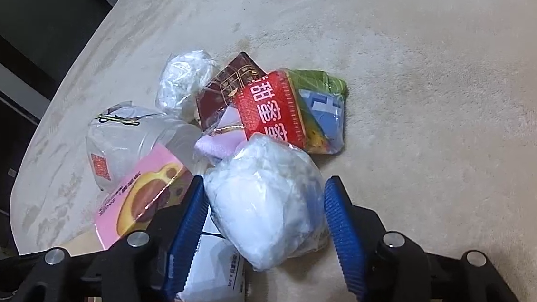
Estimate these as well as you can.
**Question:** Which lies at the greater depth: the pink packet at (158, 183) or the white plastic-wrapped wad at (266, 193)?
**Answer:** The pink packet

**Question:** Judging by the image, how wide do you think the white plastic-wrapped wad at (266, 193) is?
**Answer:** 4.6 centimeters

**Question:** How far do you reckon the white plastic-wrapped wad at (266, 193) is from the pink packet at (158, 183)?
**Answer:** 6.1 centimeters

